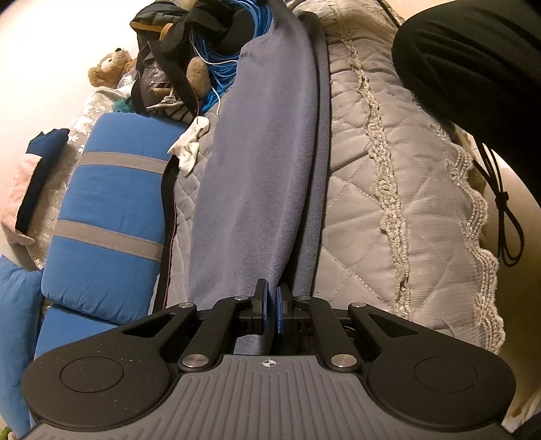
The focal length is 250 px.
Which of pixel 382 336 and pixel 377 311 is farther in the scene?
pixel 377 311

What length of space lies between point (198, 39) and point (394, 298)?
737mm

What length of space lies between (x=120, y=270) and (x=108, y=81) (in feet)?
2.786

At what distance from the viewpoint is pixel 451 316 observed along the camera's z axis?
100 mm

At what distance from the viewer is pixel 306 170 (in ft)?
0.565

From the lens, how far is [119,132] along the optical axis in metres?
0.591

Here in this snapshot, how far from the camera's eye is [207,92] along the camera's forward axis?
60.9cm

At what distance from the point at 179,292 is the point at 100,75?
100.5 centimetres

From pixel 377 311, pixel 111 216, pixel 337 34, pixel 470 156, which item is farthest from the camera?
pixel 111 216

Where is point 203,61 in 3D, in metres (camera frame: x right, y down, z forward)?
(-0.174, -0.449, 0.555)

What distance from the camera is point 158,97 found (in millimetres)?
631

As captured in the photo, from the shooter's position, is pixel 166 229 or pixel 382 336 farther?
pixel 166 229

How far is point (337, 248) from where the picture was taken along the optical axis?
0.153 meters

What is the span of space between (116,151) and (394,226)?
0.686 m

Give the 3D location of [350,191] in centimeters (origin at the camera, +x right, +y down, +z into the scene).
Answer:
(5.6, -2.5, 16.3)

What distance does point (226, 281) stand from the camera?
0.639ft

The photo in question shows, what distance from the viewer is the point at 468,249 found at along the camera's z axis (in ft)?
0.387
